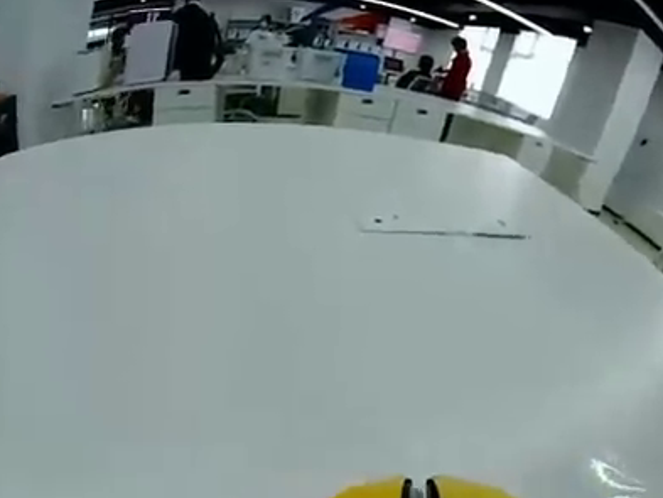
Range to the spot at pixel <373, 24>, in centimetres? 609
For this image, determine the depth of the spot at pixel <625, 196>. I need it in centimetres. 383
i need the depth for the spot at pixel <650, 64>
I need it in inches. 109
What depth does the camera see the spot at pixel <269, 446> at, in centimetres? 21
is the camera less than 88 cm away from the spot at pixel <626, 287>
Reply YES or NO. YES
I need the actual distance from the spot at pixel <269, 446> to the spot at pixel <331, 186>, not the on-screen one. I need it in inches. 18
